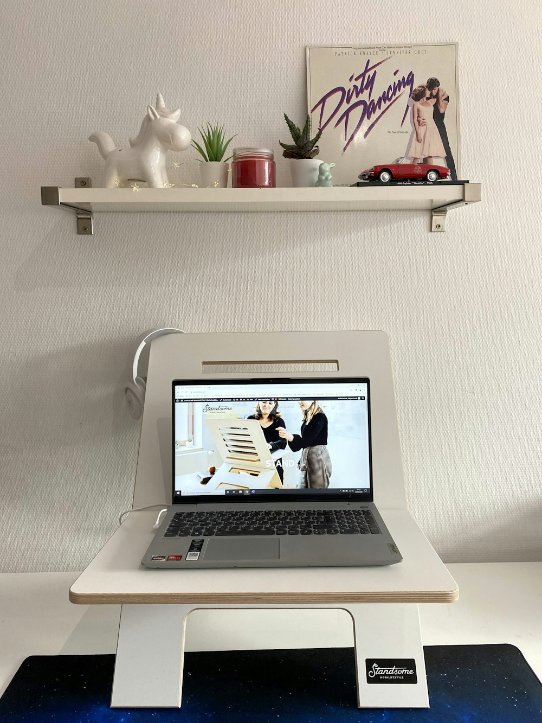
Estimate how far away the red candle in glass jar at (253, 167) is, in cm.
123.6
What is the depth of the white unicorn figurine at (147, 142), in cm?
124.6
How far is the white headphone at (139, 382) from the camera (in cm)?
133.5
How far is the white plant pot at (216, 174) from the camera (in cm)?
128.0
